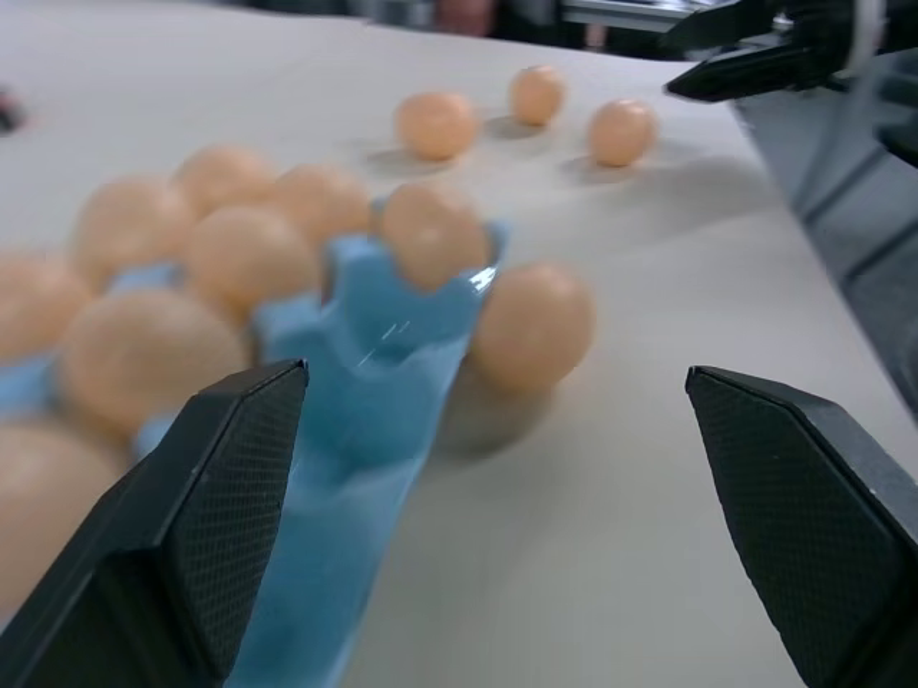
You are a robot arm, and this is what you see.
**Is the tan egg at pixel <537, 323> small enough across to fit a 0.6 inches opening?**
no

